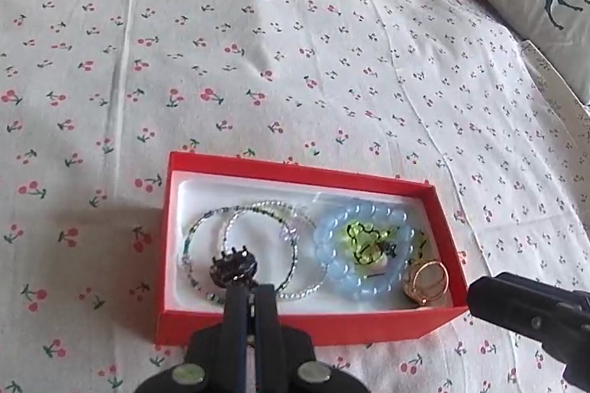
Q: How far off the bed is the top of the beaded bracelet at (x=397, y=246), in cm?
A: ~3.6 cm
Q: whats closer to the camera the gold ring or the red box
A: the red box
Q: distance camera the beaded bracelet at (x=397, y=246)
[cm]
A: ~22.6 cm
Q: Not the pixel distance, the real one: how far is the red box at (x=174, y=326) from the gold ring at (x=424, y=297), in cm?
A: ~14.2 cm
